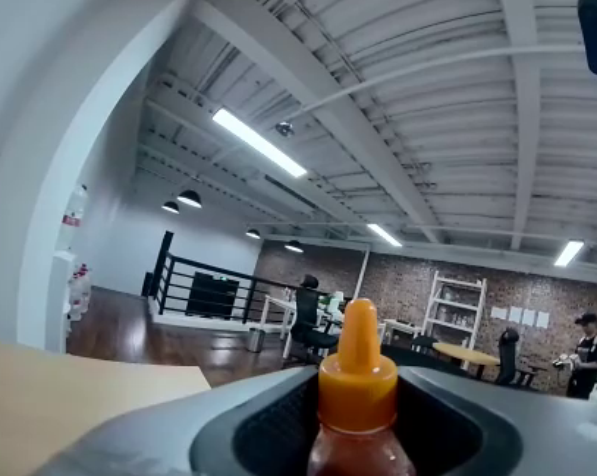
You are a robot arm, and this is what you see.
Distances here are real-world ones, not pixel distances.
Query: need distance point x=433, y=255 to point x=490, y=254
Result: 127 centimetres
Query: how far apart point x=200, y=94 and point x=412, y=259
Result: 508 centimetres
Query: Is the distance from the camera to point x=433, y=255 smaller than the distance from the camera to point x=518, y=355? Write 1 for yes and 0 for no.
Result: 0
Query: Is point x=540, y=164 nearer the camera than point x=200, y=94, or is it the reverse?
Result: point x=540, y=164
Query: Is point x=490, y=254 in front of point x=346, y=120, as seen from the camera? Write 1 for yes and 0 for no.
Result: 0
